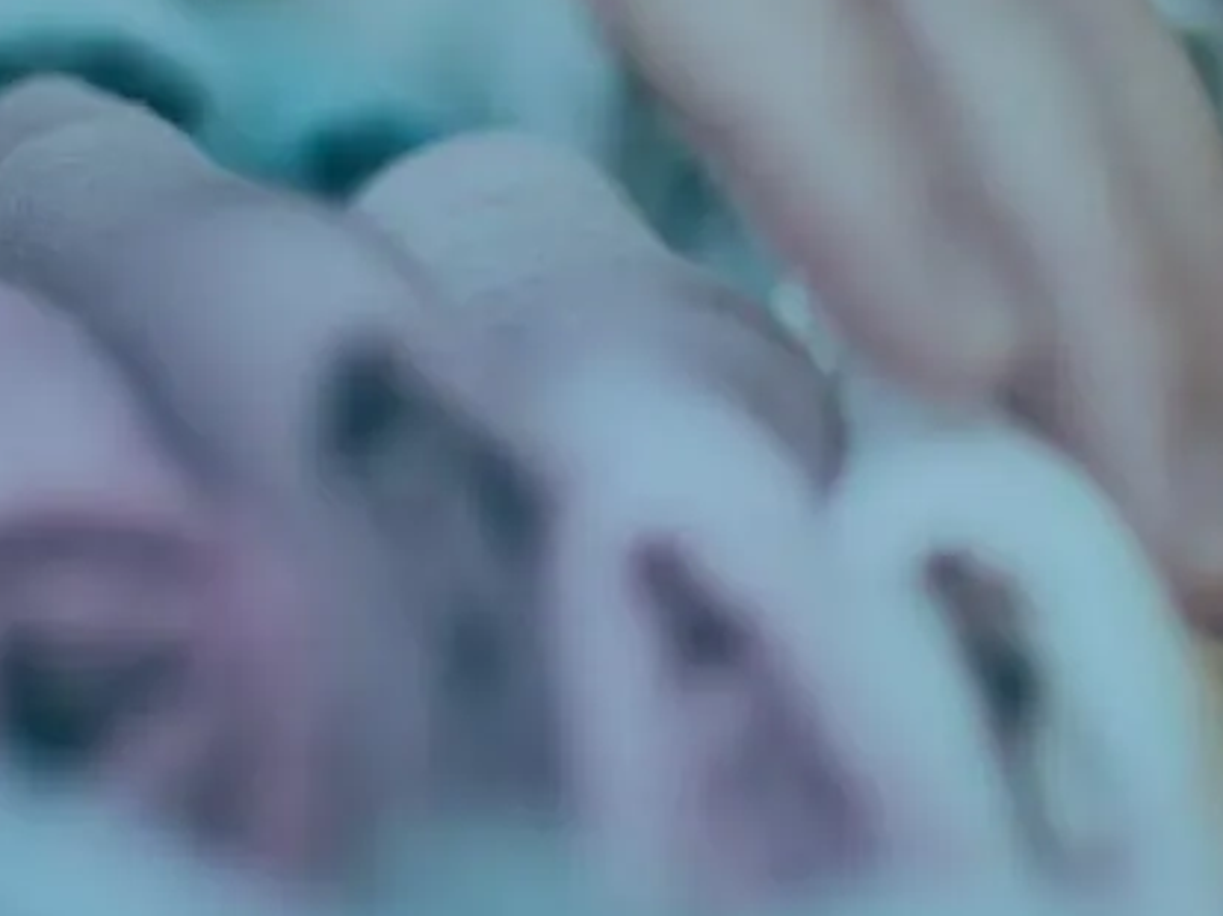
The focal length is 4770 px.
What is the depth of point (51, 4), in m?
0.433
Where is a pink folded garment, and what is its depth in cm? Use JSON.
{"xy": [296, 412], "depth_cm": 33.6}
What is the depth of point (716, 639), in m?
0.329
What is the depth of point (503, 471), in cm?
33.6
